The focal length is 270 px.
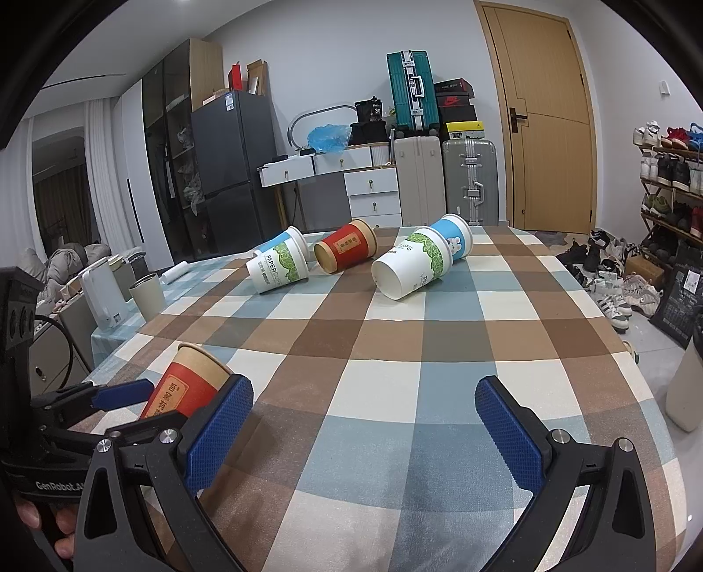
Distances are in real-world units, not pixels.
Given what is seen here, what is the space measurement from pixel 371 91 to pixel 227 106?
3.833 feet

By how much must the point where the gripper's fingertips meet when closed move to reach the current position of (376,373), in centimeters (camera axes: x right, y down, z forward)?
(1.0, 2.2, 9.3)

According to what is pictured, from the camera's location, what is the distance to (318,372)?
0.232m

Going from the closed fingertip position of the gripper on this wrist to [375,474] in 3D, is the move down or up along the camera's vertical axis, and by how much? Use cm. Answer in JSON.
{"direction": "down", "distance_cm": 6.8}

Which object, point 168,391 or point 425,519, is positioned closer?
point 425,519

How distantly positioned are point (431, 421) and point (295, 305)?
0.792 feet

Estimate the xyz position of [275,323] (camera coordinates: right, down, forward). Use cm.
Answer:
(-10.8, 2.4, 31.7)

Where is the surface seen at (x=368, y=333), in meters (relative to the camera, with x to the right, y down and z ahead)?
(0.005, 0.030, 0.276)

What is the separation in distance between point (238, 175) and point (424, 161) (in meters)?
1.387

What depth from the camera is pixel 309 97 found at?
1829 millimetres

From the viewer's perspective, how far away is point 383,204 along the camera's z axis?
68.75 inches

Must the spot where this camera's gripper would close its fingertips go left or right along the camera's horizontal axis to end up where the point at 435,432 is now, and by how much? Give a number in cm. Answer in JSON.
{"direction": "right", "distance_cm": 4.7}

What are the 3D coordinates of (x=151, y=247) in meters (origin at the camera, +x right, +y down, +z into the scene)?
(-2.572, -0.684, 2.470)

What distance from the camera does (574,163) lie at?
1.630 metres

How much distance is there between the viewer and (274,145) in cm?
205.3

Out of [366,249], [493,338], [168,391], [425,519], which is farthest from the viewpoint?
[366,249]

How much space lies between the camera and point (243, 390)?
0.335ft

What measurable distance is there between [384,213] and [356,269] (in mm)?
1469

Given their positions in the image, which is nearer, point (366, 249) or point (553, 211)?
point (366, 249)

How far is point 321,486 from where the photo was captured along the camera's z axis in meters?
0.137

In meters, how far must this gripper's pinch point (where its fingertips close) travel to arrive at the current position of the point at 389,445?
0.066

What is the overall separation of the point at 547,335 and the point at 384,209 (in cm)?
168.2

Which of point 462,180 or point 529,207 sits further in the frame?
point 529,207

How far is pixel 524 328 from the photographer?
240 mm

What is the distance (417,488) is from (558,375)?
14.8 cm

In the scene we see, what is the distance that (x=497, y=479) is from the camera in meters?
0.121

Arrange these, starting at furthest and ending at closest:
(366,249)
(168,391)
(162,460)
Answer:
(366,249) > (168,391) > (162,460)
